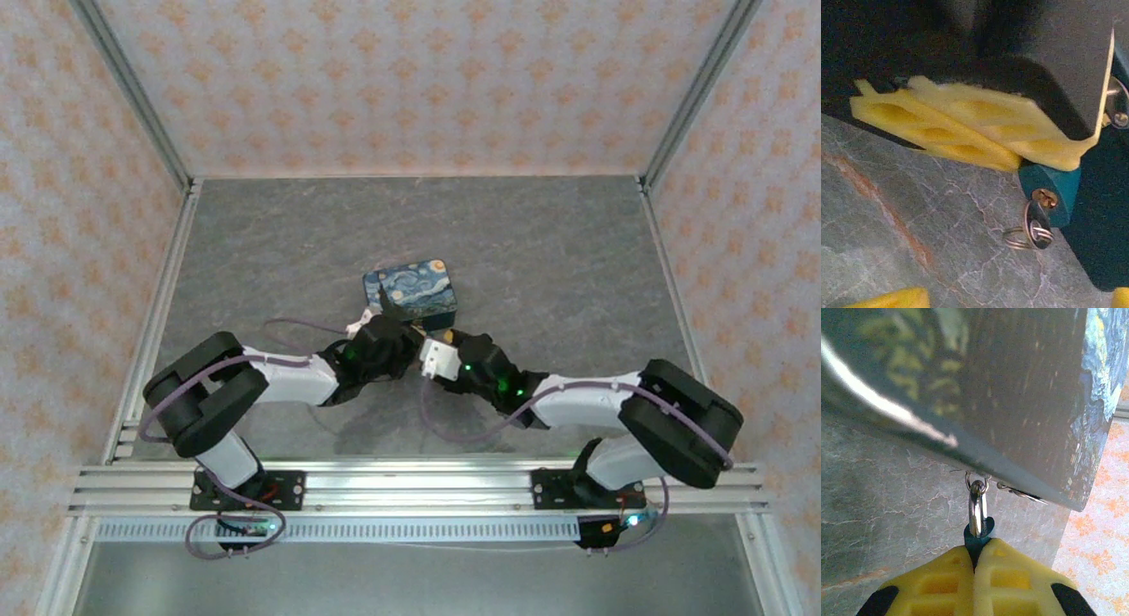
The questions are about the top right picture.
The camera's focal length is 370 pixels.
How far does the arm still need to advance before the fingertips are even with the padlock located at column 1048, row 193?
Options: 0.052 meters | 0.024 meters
0.024 meters
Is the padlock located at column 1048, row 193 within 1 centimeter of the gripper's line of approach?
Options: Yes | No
No
